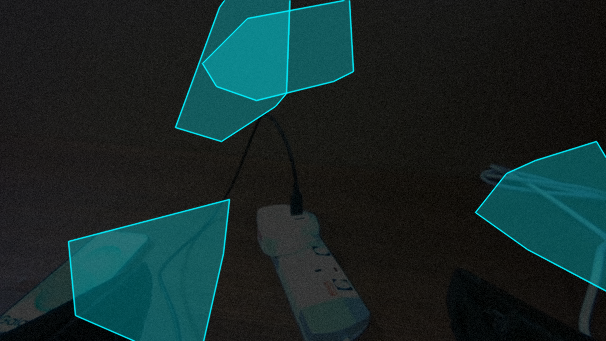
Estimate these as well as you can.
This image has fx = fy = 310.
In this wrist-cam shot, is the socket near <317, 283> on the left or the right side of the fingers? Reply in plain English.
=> Right, as far as I can tell.
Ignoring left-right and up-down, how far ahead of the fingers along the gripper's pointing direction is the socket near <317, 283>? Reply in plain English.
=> About 163 mm.
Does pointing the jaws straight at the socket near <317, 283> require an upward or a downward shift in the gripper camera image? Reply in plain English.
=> Move the hand down.
